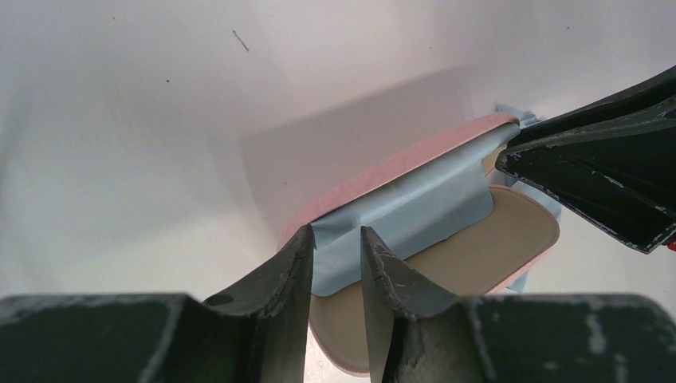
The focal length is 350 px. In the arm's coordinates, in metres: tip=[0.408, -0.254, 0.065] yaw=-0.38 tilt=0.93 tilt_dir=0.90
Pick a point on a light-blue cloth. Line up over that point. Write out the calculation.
Light-blue cloth: at (435, 201)
Where the gripper would land: (332, 233)
Offset right in the picture: about 0.076 m
Offset up in the picture: about 0.013 m
Picture right, in the arm's axes = (cos(yaw), sin(yaw)) = (cos(-0.38), sin(-0.38)) = (0.929, -0.371)
Picture up, in the arm's axes = (-sin(yaw), cos(yaw)) = (0.371, 0.929)
Move = offset right * picture right + offset up * picture up = 0.076 * (0.929, -0.371) + 0.013 * (0.371, 0.929) = (0.075, -0.016) m
New position = tip + move = (0.408, -0.254) + (0.075, -0.016) = (0.483, -0.270) m
Distance to move = sqrt(0.075^2 + (-0.016)^2) = 0.077 m
Lined up already (within 0.02 m)? 0.077 >= 0.02, so no
